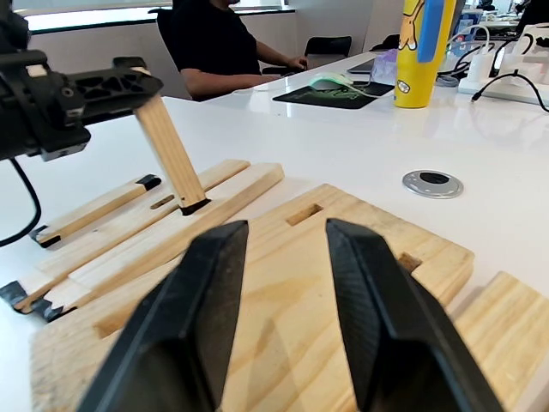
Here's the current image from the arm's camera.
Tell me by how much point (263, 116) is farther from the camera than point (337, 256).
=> 18.4 inches
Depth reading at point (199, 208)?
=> 9.6 inches
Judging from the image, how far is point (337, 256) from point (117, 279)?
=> 6.6 inches
